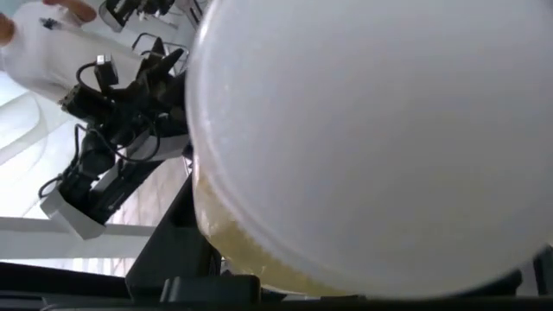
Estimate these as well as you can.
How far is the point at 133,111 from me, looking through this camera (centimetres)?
It's about 50.1 cm away.

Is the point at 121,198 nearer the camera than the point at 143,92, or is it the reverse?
Closer: the point at 143,92

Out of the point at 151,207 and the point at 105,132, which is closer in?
The point at 105,132 is nearer.

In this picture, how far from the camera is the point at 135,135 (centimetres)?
The camera is 52.4 cm from the point at 135,135.

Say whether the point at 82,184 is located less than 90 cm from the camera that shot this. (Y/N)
Y

